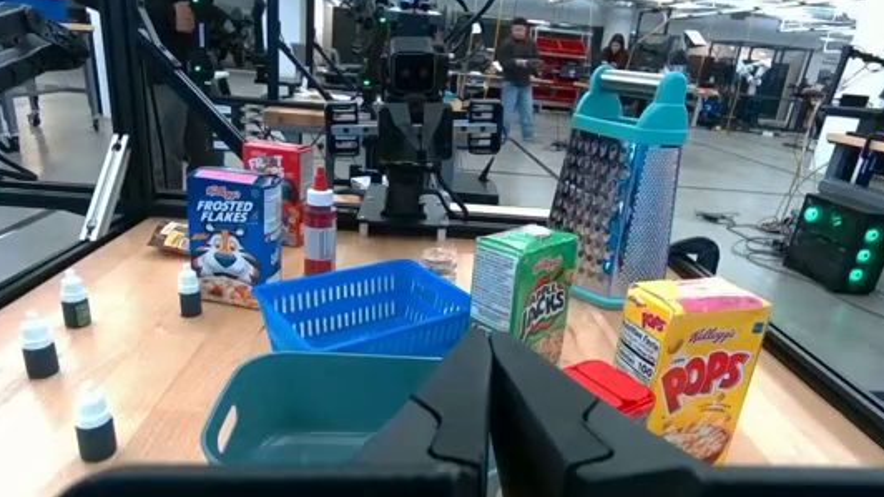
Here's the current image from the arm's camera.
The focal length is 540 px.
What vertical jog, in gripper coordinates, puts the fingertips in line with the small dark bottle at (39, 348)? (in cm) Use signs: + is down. 13.2
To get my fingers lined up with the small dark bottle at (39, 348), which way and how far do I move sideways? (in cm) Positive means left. 29.3
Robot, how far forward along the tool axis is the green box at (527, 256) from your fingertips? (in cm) 24.9
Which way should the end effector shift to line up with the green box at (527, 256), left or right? right
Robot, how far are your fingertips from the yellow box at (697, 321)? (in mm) 235
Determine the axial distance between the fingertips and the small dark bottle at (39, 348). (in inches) 9.2
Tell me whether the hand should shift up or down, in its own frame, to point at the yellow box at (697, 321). down
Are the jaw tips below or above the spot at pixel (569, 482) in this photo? above
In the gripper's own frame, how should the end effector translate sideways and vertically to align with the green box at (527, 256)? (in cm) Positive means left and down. (-4.7, 6.8)
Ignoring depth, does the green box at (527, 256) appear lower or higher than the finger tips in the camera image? higher
